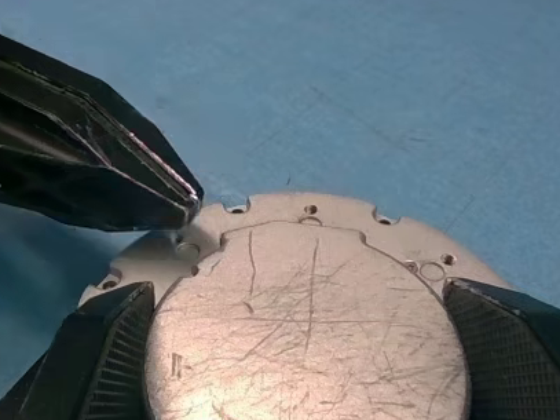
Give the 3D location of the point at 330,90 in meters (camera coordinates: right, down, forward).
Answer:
(0.020, -0.048, 0.222)

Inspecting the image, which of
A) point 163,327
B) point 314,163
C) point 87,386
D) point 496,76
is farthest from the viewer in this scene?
point 496,76

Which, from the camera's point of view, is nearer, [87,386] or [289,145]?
[87,386]

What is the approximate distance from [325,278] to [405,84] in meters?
0.14

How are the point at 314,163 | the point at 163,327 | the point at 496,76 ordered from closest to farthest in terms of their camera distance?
the point at 163,327
the point at 314,163
the point at 496,76

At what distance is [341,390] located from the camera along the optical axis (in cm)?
8.8

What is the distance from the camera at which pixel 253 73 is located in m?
0.23

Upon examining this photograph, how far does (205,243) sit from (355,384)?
4.3 centimetres

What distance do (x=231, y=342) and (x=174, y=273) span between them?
0.02m

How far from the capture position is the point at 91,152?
0.10m

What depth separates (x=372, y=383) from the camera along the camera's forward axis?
89 mm

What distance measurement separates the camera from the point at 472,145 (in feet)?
0.68

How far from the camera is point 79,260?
0.514ft

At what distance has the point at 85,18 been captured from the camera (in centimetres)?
25.7

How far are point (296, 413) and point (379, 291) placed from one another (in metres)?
0.03

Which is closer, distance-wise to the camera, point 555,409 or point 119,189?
point 555,409

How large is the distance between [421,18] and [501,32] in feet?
0.12

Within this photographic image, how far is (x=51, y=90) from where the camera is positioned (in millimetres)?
107

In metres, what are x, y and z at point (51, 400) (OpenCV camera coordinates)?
(-0.028, 0.023, 0.064)

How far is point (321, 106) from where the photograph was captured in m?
0.21

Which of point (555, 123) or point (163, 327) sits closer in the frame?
point (163, 327)

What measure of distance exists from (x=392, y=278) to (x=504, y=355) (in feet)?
0.09

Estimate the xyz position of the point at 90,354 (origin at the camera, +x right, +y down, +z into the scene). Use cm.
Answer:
(-2.6, 2.0, 7.3)
